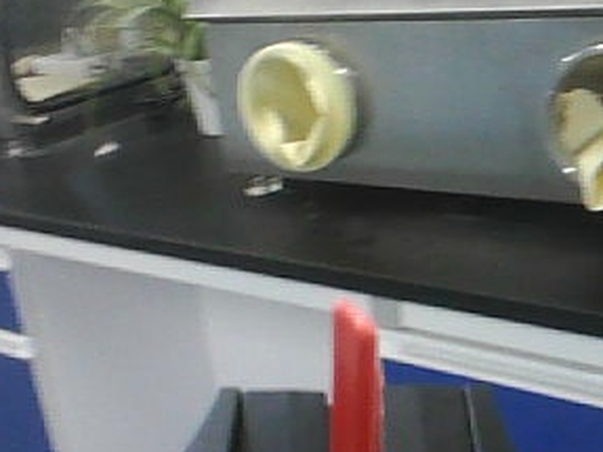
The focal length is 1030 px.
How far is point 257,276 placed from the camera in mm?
1151

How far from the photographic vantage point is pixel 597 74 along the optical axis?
977mm

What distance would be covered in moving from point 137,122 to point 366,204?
0.658 m

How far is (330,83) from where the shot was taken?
1.148 metres

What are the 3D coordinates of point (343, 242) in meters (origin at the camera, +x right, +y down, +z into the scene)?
(0.046, 0.018, 1.130)

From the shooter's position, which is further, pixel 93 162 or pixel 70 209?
pixel 93 162

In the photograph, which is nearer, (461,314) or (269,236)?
(461,314)

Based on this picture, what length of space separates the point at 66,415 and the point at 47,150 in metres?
0.422

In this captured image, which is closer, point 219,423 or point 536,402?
point 219,423

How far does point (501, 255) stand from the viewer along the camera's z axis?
40.76 inches

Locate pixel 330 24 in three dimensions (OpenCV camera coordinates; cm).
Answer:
(3.3, -22.5, 114.9)

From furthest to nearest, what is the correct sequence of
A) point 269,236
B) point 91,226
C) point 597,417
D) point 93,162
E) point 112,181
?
point 93,162, point 112,181, point 91,226, point 269,236, point 597,417

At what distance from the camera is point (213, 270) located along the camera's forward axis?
1.206m

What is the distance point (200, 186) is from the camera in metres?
1.396

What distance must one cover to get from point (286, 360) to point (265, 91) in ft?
2.004

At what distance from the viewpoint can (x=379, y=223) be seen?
116.9 centimetres

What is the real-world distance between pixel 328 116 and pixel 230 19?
0.580ft

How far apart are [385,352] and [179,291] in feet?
2.347

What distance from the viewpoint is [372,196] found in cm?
125.7

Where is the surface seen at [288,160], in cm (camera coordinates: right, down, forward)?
(-1.4, -7.6, 120.3)

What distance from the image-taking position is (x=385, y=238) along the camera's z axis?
44.28 inches

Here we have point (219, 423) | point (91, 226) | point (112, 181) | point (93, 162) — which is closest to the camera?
point (219, 423)

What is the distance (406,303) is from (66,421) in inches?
30.08
